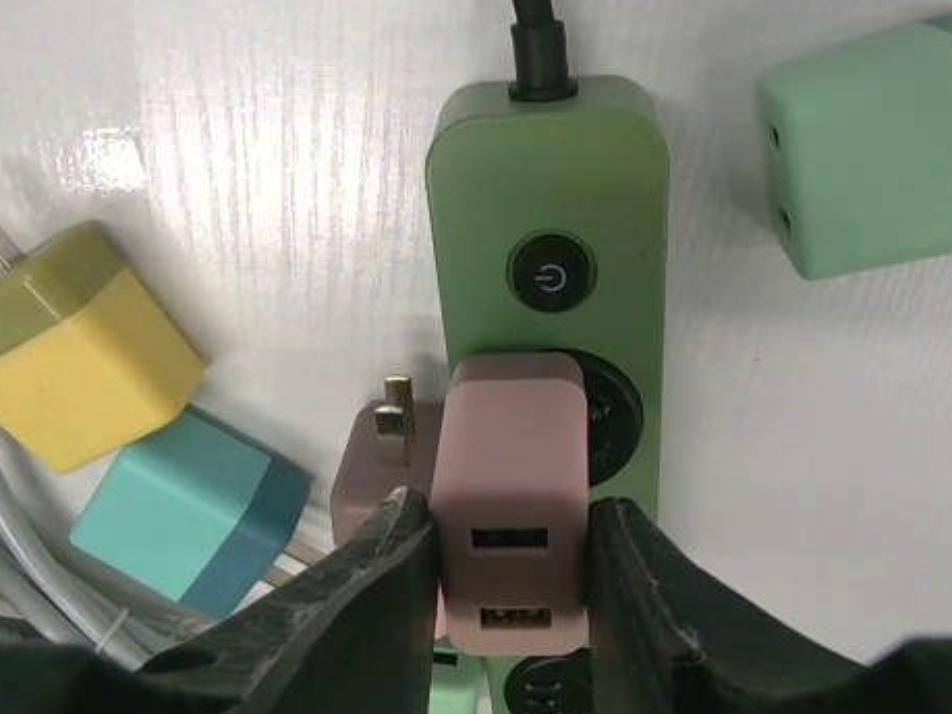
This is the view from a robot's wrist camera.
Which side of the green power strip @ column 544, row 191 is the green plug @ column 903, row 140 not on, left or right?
Left.

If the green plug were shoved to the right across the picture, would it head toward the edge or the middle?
The edge.

